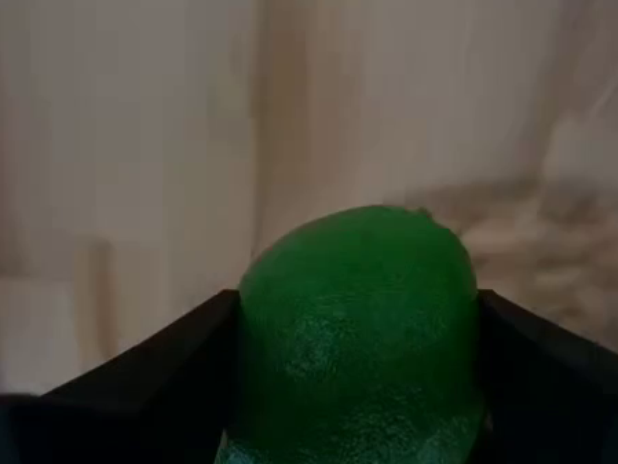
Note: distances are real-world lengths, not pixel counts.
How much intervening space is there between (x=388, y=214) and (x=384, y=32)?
0.399 ft

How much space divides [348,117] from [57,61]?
0.422 feet

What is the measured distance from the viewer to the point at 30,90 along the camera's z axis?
7.75 inches

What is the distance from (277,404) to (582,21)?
0.207 meters

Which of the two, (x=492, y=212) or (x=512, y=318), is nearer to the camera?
(x=512, y=318)

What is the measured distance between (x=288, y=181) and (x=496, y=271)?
11.4cm

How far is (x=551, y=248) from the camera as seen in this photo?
0.218 metres

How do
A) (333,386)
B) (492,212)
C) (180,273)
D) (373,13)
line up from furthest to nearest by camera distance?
(180,273)
(492,212)
(373,13)
(333,386)

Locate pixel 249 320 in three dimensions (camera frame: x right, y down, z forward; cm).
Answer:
(-1.2, 1.8, 9.3)

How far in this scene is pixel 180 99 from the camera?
200 millimetres

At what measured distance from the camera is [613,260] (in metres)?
0.222

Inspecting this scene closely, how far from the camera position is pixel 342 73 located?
0.198 meters

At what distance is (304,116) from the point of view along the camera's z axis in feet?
0.669

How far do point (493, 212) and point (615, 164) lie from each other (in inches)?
2.70

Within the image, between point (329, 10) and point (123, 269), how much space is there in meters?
0.159

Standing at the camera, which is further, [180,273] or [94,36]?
[180,273]

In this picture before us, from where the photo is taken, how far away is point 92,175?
8.33 inches

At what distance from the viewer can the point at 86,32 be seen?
7.45 inches

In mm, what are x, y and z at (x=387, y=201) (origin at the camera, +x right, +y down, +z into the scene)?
(39, -15, 220)

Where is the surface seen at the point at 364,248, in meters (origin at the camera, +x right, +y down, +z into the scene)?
(0.011, 0.003, 0.093)

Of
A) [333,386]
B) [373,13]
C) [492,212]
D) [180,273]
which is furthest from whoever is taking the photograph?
[180,273]

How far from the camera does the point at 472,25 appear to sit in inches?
7.55
